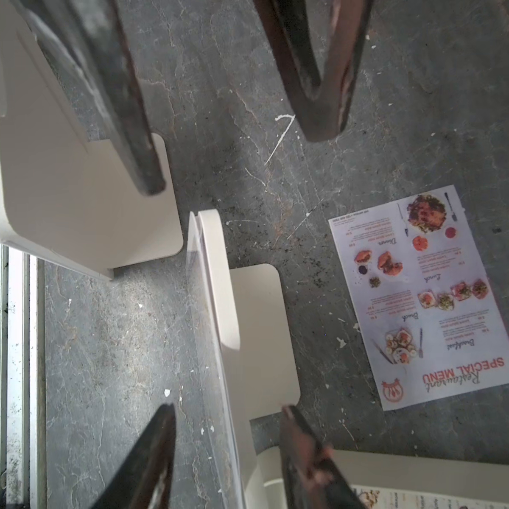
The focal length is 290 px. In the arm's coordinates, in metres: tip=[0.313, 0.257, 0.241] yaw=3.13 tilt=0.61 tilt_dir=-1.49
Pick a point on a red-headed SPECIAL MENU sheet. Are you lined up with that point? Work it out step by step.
Red-headed SPECIAL MENU sheet: at (430, 322)
Going straight down, the gripper lands at: (245, 333)
Offset right in the image: about 0.197 m
Offset up in the image: about 0.015 m
Image right, in the arm's axes = (cos(yaw), sin(yaw)) = (cos(3.13), sin(3.13)) = (-1.000, 0.012)
Image up, in the arm's axes = (-sin(yaw), cos(yaw)) = (-0.012, -1.000)
Move = offset right * image right + offset up * image up = 0.197 * (-1.000, 0.012) + 0.015 * (-0.012, -1.000) = (-0.197, -0.013) m
Target = tip + move = (0.313, 0.257) + (-0.197, -0.013) = (0.116, 0.244) m
Length of the move = sqrt((-0.197)^2 + (-0.013)^2) = 0.197 m
Lined up (within 0.02 m)? 0.197 >= 0.02, so no
